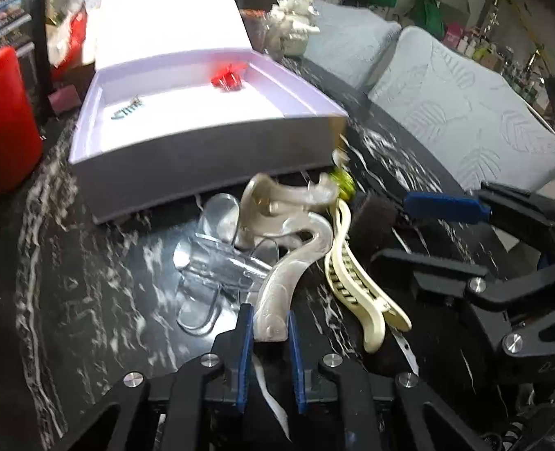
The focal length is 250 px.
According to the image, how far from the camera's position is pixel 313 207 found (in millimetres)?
158

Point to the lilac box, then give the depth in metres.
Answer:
(196,166), 0.170 metres

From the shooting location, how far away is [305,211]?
0.152 metres

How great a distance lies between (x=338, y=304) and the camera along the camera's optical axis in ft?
0.506

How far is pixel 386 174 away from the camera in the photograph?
26.0 cm

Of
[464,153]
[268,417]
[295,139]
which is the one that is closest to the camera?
[268,417]

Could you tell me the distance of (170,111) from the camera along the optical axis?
10.10 inches

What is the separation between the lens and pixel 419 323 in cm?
15.5

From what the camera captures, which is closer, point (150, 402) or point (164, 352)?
point (150, 402)

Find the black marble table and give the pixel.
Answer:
(77, 297)

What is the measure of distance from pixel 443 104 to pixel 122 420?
0.594m

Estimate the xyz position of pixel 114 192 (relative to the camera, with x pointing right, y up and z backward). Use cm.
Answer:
(-11.2, 2.5, -14.6)

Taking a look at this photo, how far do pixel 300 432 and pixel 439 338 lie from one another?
0.126 metres

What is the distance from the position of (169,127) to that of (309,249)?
0.666ft

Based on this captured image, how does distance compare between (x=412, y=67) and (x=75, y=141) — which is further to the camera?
(x=412, y=67)

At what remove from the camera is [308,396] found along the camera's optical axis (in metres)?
0.063

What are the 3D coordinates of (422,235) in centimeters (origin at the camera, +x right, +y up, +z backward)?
(13.9, -0.7, -21.2)

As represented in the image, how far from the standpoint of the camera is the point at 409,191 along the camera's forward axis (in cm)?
25.2

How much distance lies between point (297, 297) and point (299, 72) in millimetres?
455
